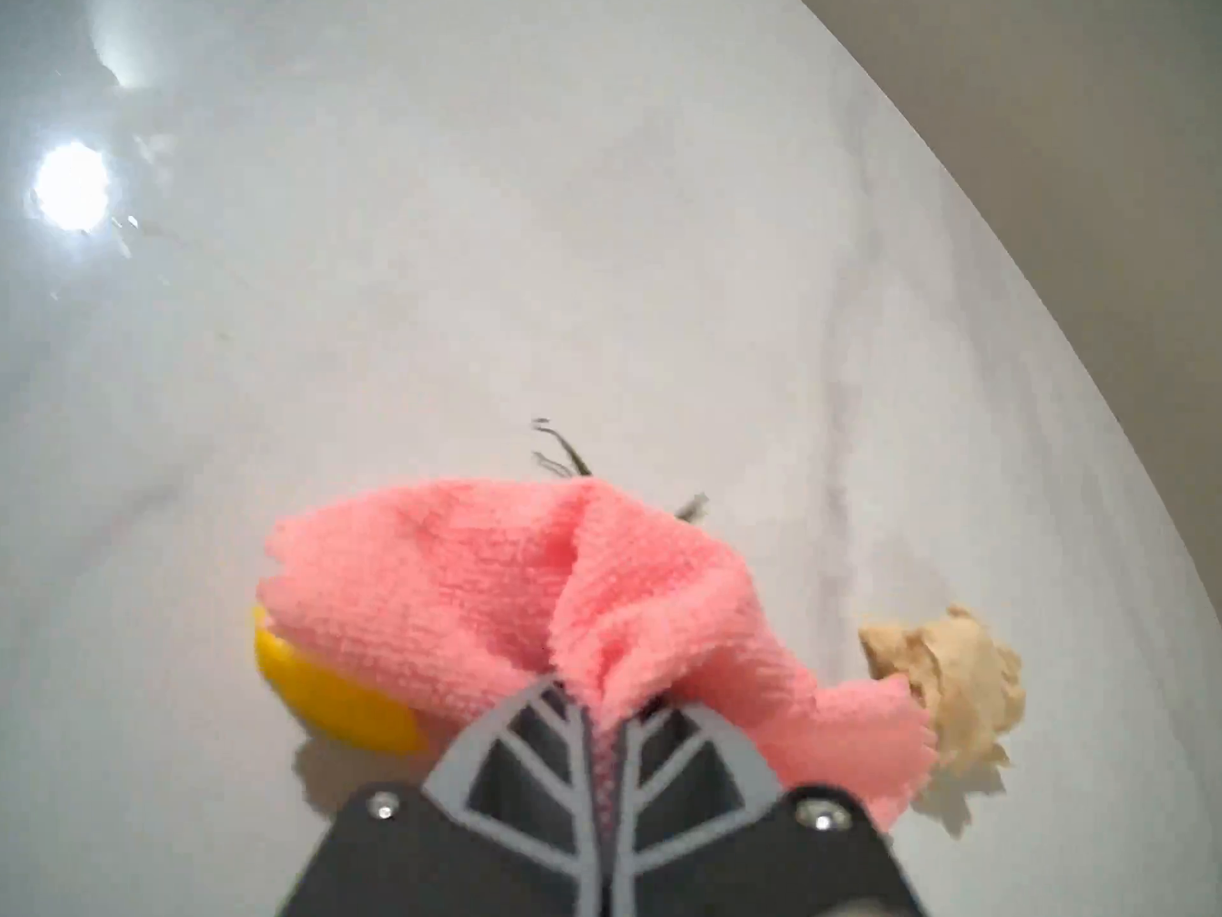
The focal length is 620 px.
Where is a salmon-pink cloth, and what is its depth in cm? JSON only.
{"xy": [512, 599], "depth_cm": 11.4}
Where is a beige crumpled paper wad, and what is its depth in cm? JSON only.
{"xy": [945, 692], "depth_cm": 16.7}
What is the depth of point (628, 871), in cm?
6.5
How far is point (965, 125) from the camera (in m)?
0.673
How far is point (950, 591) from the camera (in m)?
0.239
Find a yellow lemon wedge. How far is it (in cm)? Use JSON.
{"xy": [327, 692], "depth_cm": 10.1}
